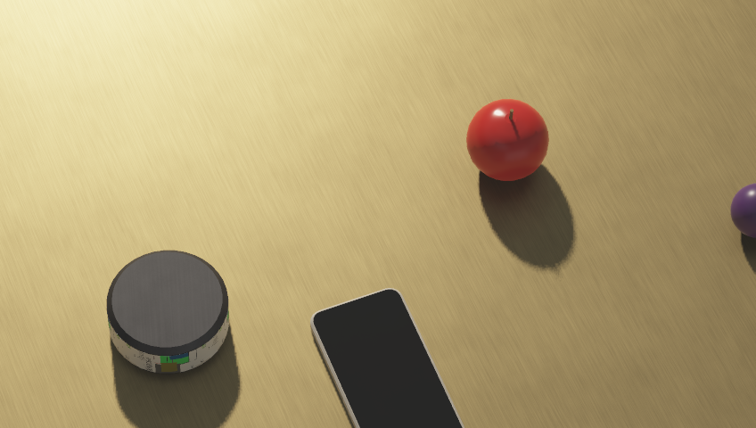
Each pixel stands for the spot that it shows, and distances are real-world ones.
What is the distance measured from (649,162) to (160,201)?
36.4cm

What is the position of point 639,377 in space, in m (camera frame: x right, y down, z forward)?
(0.184, 0.115, 1.704)

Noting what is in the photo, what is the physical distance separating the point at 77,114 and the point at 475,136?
0.986 feet

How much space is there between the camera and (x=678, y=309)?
1735mm

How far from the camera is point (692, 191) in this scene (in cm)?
178.9

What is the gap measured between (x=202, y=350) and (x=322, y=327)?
8.9 cm

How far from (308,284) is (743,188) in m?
0.32

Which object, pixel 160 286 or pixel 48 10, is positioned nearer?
pixel 160 286

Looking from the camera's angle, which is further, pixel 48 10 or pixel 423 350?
pixel 48 10

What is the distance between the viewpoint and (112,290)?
168.7cm

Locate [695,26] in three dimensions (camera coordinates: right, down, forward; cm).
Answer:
(24.6, -14.5, 187.1)

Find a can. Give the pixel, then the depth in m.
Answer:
[168, 311], 1.679 m

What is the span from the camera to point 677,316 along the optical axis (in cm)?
173.2

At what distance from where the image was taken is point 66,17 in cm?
185.5

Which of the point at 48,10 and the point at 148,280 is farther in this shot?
the point at 48,10

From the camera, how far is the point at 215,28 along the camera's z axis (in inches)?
73.00

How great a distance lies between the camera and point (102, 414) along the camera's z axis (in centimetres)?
167.4

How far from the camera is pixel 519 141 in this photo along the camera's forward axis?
1.75 metres
